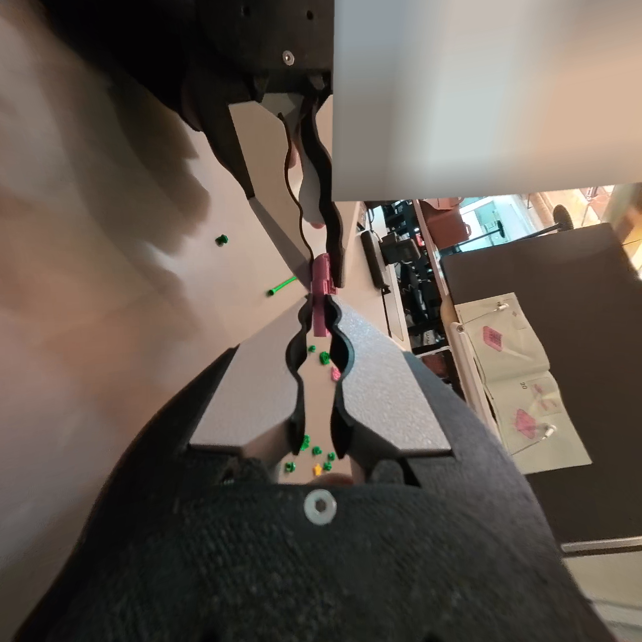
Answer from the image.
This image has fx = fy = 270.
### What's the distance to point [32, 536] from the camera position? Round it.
About 0.10 m from the camera.

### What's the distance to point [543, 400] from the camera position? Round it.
About 0.41 m from the camera.

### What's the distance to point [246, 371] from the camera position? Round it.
About 0.08 m from the camera.

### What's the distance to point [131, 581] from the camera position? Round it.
About 0.04 m from the camera.

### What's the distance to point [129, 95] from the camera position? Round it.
About 0.20 m from the camera.

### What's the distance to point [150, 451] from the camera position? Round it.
About 0.06 m from the camera.

